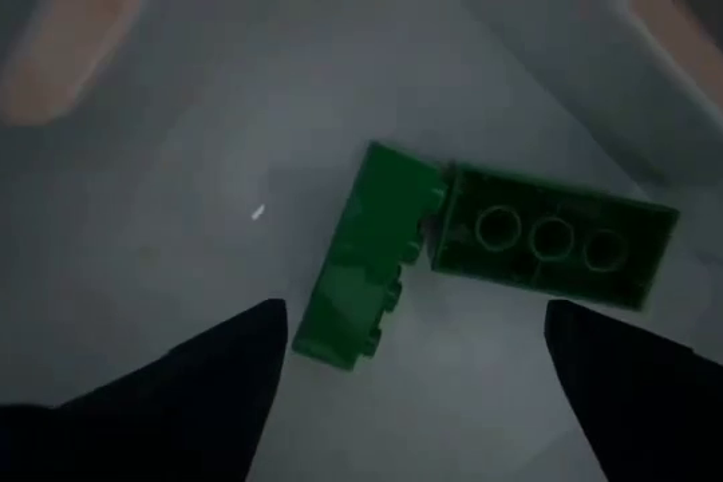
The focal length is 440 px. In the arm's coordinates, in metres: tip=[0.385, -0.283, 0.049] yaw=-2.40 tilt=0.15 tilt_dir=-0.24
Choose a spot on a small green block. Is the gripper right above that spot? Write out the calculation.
Small green block: at (399, 186)
Spot straight below the gripper: (420, 265)
Offset right in the image: about -0.006 m
Offset up in the image: about 0.032 m
Image right, in the arm's axes = (cos(yaw), sin(yaw)) = (cos(-2.40), sin(-2.40)) = (-0.737, -0.675)
Image up, in the arm's axes = (-sin(yaw), cos(yaw)) = (0.675, -0.737)
Move = offset right * image right + offset up * image up = -0.006 * (-0.737, -0.675) + 0.032 * (0.675, -0.737) = (0.026, -0.020) m
Target = tip + move = (0.385, -0.283) + (0.026, -0.020) = (0.411, -0.303) m
Length of the move = sqrt(0.026^2 + (-0.020)^2) = 0.033 m
Lined up (within 0.02 m)? 0.033 >= 0.02, so no
